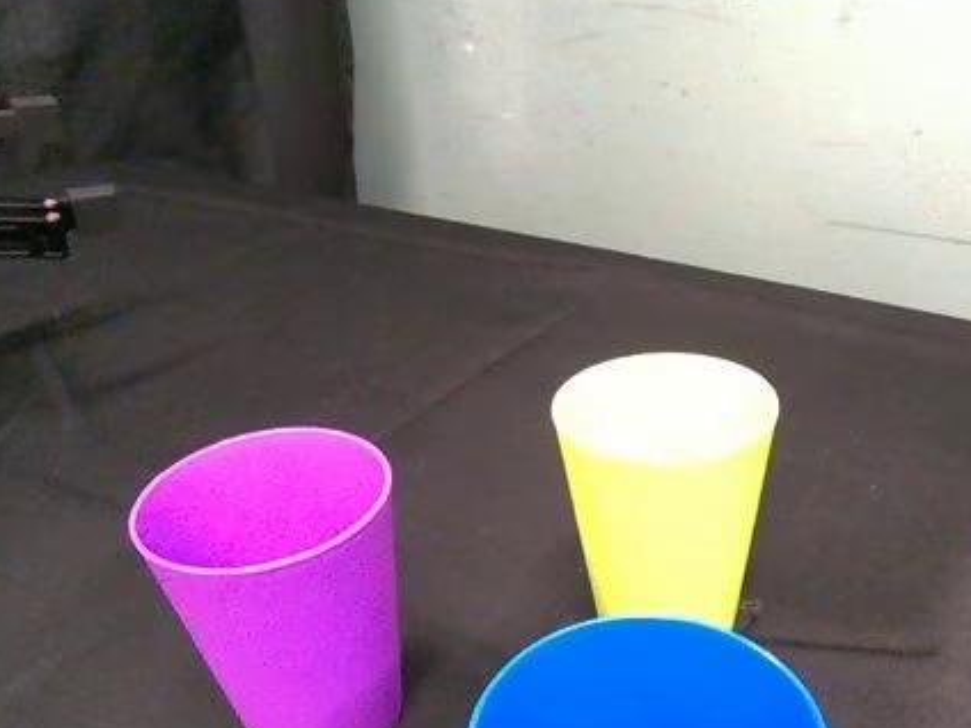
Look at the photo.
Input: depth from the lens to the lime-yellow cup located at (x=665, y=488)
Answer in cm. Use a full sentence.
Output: Looking through the camera, the lime-yellow cup located at (x=665, y=488) is about 23.4 centimetres away.
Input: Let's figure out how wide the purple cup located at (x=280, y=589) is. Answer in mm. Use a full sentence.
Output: Measured across, the purple cup located at (x=280, y=589) comes to 57 millimetres.
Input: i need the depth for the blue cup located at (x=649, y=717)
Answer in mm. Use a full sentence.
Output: Seen from the camera, the blue cup located at (x=649, y=717) lies at a depth of 184 millimetres.
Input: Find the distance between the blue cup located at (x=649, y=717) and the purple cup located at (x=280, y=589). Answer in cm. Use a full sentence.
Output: The blue cup located at (x=649, y=717) and the purple cup located at (x=280, y=589) are 8.8 centimetres apart.
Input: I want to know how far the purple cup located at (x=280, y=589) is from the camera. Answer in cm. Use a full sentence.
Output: Along the camera's viewing axis, the purple cup located at (x=280, y=589) is 20.5 centimetres out.
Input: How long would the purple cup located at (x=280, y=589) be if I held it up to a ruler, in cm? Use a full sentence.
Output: The estimate for the length of the purple cup located at (x=280, y=589) is 9.2 centimetres.
